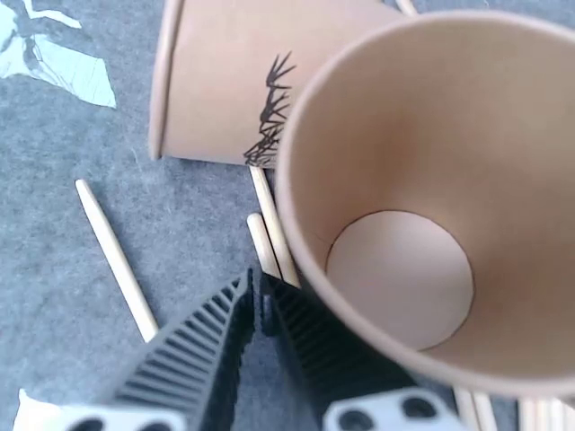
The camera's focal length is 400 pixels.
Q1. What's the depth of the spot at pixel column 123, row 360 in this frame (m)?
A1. Roughly 0.138 m

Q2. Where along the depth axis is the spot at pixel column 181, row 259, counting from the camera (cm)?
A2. Roughly 14.9 cm

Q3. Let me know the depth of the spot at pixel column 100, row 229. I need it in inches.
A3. Roughly 5.7 in

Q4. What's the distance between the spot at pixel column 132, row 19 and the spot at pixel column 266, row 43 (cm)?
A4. Roughly 9.8 cm

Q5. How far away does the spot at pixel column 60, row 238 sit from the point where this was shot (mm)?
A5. Roughly 145 mm

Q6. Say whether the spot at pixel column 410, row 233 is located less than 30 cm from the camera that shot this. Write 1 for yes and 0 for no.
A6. 1

